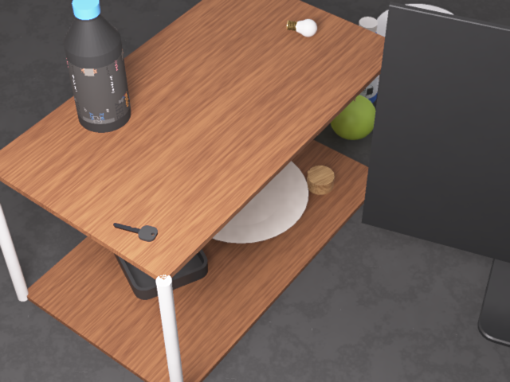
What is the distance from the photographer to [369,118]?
4.752 feet

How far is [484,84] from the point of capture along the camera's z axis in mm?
1026

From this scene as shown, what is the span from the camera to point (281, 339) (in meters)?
1.226

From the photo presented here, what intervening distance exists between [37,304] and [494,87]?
2.243 ft

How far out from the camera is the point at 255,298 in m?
1.262

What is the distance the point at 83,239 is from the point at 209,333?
0.858ft

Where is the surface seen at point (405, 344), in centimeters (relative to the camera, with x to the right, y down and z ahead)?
(20.4, 20.9, 121.9)

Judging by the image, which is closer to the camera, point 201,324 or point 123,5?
point 201,324

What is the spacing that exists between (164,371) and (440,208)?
16.66 inches

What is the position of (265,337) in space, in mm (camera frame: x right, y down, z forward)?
(15, 201, 1227)

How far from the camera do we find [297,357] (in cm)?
120.6

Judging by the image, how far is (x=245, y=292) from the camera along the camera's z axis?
1.270m

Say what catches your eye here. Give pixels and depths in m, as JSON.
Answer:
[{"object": "key", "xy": [141, 232], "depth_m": 1.002}, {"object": "bulb", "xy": [303, 27], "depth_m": 1.233}]

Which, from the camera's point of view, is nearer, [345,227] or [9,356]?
[9,356]

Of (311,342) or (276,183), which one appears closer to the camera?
(311,342)

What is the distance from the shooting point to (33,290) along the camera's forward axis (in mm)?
1273

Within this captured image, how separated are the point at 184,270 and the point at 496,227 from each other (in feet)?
1.438

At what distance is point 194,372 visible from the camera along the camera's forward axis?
1182 millimetres
